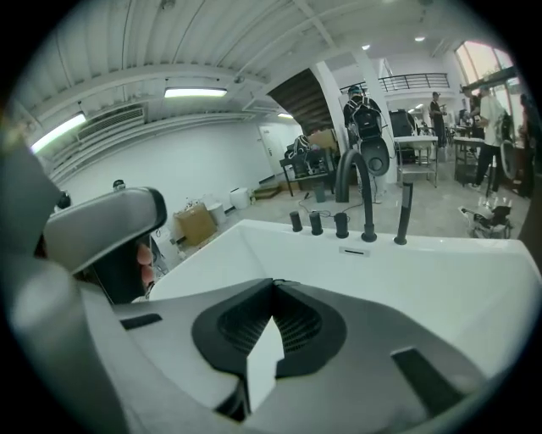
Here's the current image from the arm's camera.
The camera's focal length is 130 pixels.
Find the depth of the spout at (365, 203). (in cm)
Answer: 33.8 cm
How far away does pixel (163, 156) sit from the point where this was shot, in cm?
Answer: 222.2 cm
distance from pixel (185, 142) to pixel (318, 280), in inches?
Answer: 144.9 in
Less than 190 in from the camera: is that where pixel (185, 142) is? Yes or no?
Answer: yes
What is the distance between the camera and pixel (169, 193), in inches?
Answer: 95.9 in
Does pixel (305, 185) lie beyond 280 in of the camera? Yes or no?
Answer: no
